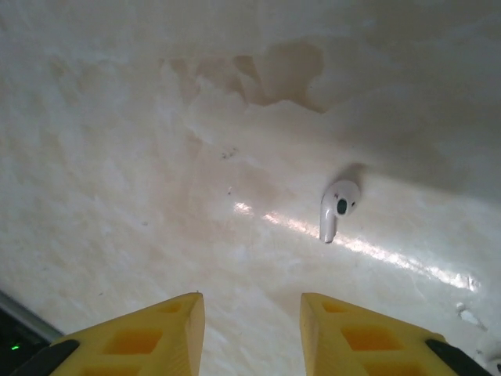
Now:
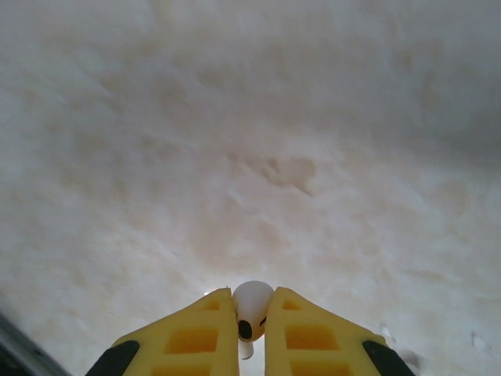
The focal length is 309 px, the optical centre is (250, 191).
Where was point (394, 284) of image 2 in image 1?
[486, 247]
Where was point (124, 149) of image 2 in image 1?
[36, 86]
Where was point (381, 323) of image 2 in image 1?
[461, 307]
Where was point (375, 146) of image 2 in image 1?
out of view
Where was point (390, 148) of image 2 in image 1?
out of view
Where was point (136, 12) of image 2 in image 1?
out of view
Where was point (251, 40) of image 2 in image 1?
out of view
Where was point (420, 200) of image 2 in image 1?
out of view
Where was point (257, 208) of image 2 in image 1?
[235, 147]
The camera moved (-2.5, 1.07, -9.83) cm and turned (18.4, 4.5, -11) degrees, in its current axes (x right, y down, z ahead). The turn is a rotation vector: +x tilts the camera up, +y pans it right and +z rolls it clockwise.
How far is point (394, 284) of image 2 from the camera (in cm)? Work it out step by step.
Match in image 1: (486, 247)
Lens distortion: small
Corrected for the turn = (486, 247) rotated by (-18.4, -4.5, 11) degrees = (454, 401)
Parallax in y = 401 - 284 = 117 px
Pixels from centre = 401 - 191 = 210 px
Depth = (focal length * move down - pixels from centre * move ahead) / parallax = (309 * 1.07 - 210 * (-9.83)) / 117 = (330.63 - (-2064.3)) / 117 = 2394.93 / 117 = 20.5 cm
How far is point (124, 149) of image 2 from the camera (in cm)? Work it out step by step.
Match in image 1: (36, 86)
Lens distortion: small
Corrected for the turn = (36, 86) rotated by (-18.4, -4.5, 11) degrees = (31, 146)
Parallax in x = 31 - 124 = -93 px
Pixels from centre = 31 - 250 = -219 px
Depth = (focal length * move right - pixels from centre * move ahead) / parallax = (309 * (-2.5) - (-219) * (-9.83)) / (-93) = (-772.5 - 2152.77) / (-93) = -2925.27 / (-93) = 31.5 cm
